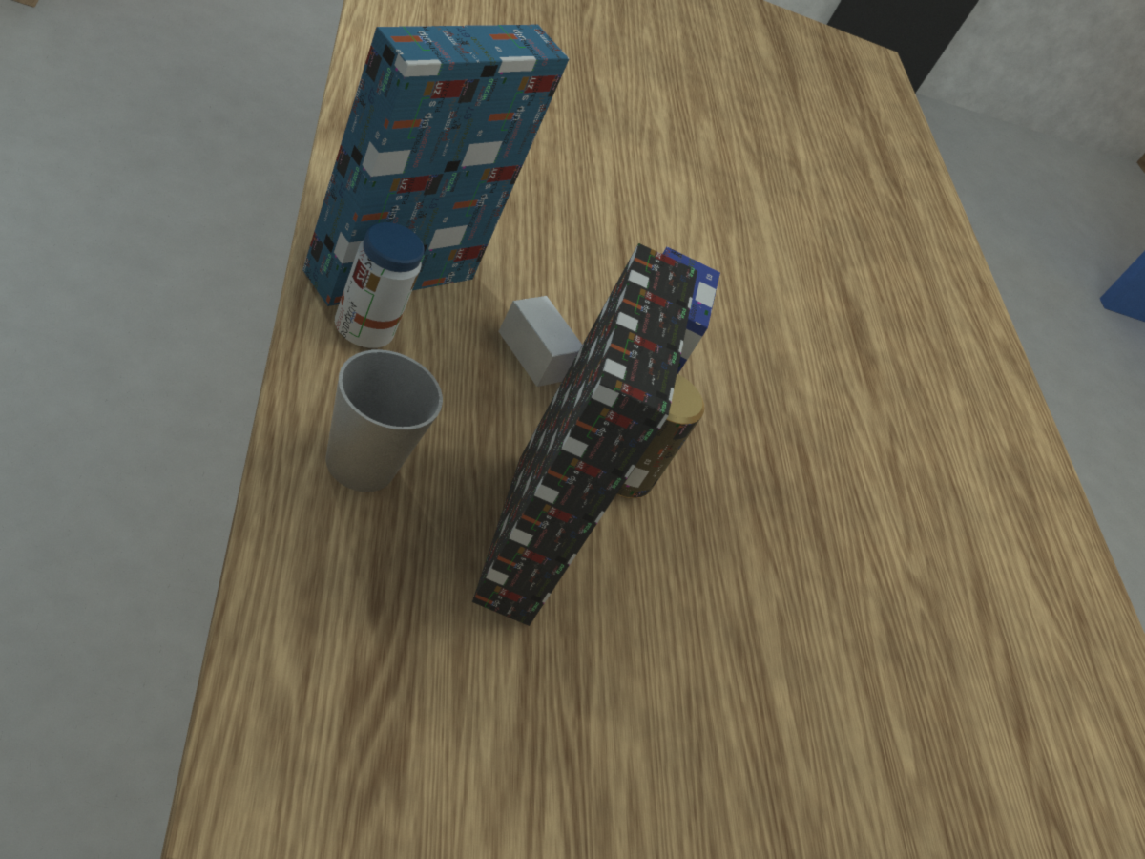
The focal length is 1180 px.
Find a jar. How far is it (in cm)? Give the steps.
Pixel: (379, 284)
Endpoints: (350, 275), (409, 295)
Apparent size = sqrt((409 - 350)^2 + (295 - 275)^2) = 62 px
Real size: about 5.8 cm
Distance from the camera = focal length * real size / apparent size = 1180 * 5.8 / 62 = 110.4 cm
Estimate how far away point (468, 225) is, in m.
1.209
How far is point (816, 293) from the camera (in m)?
1.545
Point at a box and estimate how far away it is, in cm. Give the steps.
Pixel: (540, 339)
Endpoints: (516, 355), (565, 322)
Apparent size = sqrt((565 - 516)^2 + (355 - 322)^2) = 59 px
Real size: about 6.1 cm
Distance from the camera = focal length * real size / apparent size = 1180 * 6.1 / 59 = 122.0 cm
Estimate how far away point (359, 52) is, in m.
1.502
